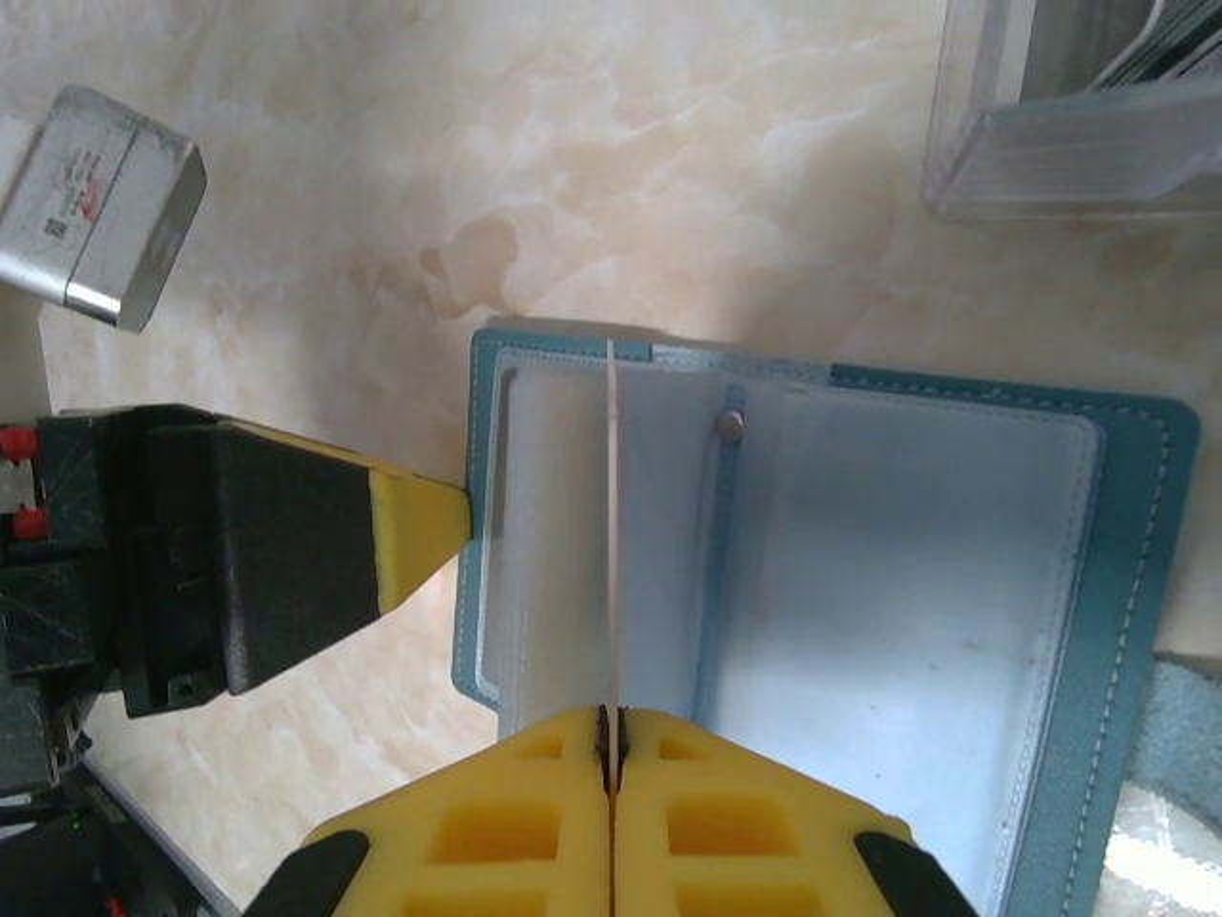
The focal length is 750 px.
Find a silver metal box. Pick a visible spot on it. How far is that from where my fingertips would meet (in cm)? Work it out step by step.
Where the fingertips would meet: at (616, 750), depth ≈ 9.3 cm
Silver metal box: at (105, 207), depth ≈ 14.7 cm
Ahead = object depth - fingertip depth = 14.7 - 9.3 = 5.4 cm
Right of the fingertips ≈ -10.0 cm
Down from the fingertips ≈ -8.7 cm
Straight-line distance = sqrt(ahead^2 + right^2 + down^2) = sqrt(5.4^2 + (-10.0)^2 + (-8.7)^2) = 14.3 cm
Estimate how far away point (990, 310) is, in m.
0.130
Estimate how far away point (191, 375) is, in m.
0.315
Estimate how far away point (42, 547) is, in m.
0.133
